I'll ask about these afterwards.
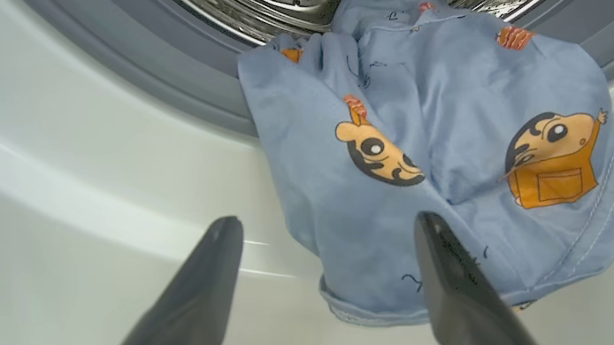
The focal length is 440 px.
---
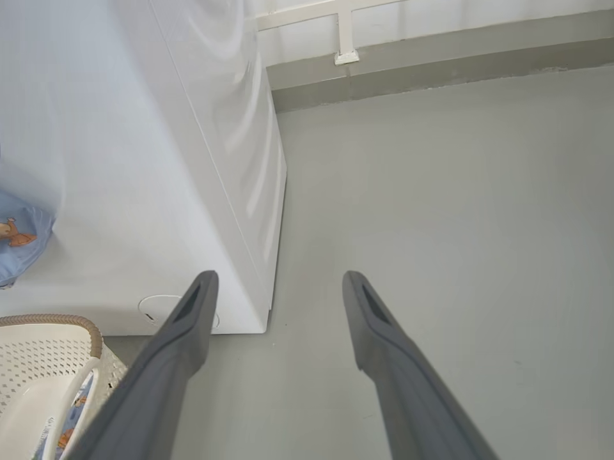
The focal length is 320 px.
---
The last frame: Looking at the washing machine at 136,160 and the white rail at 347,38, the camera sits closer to the washing machine.
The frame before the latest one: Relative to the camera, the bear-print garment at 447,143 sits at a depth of 7.0 in.
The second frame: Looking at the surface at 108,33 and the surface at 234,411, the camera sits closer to the surface at 108,33.
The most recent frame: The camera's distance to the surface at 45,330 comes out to 14.6 in.
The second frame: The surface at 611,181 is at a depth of 22.0 in.
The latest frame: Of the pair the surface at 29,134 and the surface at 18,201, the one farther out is the surface at 18,201.
